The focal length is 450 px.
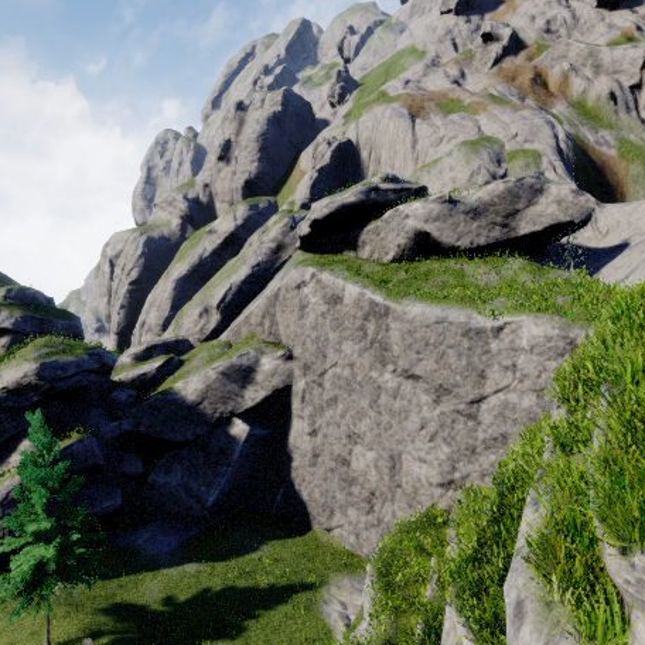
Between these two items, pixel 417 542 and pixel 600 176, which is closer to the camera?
pixel 417 542

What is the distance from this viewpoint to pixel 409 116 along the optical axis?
54049 millimetres

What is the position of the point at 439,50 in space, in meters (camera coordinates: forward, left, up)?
(72.00, -18.32, 43.55)

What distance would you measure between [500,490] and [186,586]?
1849 cm

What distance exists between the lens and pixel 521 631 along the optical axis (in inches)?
293

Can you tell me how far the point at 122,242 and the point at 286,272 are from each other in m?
42.1

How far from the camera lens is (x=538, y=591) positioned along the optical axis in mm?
7577

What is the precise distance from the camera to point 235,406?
3231 cm

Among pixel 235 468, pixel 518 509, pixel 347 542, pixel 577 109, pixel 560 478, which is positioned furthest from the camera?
pixel 577 109

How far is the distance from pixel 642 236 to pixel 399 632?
1187 inches

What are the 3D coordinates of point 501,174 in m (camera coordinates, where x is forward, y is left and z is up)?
(43.14, -16.41, 13.86)

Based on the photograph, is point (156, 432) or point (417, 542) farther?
point (156, 432)

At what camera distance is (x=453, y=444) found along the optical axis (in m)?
22.6

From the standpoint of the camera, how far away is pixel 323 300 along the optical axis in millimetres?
29509

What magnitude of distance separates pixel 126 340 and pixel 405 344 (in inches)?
2126

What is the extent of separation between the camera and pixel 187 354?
37365 millimetres

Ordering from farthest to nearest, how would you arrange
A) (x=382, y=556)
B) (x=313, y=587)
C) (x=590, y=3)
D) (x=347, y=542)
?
(x=590, y=3) > (x=347, y=542) > (x=313, y=587) > (x=382, y=556)

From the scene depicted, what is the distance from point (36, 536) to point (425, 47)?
270ft

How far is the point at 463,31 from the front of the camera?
73523 mm

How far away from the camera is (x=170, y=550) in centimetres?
2878

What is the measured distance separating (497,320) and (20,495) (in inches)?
891

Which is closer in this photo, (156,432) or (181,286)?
(156,432)

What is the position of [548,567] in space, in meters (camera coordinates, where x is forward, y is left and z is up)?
(7.83, -3.55, -3.89)
